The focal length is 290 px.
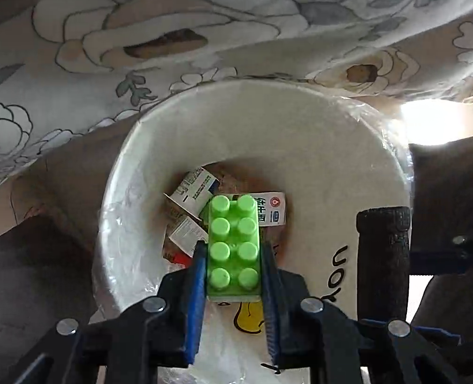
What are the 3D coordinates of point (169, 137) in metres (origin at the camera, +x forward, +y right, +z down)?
(0.225, -0.054, -0.044)

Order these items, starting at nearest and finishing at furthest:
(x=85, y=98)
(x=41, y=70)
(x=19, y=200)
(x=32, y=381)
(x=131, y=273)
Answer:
1. (x=32, y=381)
2. (x=41, y=70)
3. (x=85, y=98)
4. (x=131, y=273)
5. (x=19, y=200)

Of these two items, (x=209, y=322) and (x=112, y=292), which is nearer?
(x=112, y=292)

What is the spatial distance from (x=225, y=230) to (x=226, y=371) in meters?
0.148

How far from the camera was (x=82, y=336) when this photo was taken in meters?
0.064

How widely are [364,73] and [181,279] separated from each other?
187 mm

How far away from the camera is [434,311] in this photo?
8.16 inches

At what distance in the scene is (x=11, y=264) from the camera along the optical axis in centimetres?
20.6

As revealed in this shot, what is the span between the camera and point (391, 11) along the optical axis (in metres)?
0.071

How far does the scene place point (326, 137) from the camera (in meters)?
0.253

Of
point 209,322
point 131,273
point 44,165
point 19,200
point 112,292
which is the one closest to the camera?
point 112,292

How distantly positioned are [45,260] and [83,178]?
0.200 meters

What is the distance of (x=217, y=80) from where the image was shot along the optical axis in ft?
0.628

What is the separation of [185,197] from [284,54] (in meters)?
0.275

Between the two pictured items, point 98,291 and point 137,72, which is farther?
point 98,291

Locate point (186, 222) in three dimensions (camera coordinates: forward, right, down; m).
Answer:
(0.407, -0.071, 0.044)

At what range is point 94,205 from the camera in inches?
16.65

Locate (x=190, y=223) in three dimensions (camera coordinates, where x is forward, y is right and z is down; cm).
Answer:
(40.8, -6.5, 4.5)

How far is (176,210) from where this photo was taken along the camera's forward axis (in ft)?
1.329

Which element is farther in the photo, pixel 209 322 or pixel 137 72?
pixel 209 322

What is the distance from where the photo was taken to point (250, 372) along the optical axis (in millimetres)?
208

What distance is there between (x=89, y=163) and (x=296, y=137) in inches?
13.13

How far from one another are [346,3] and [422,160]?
0.209 meters
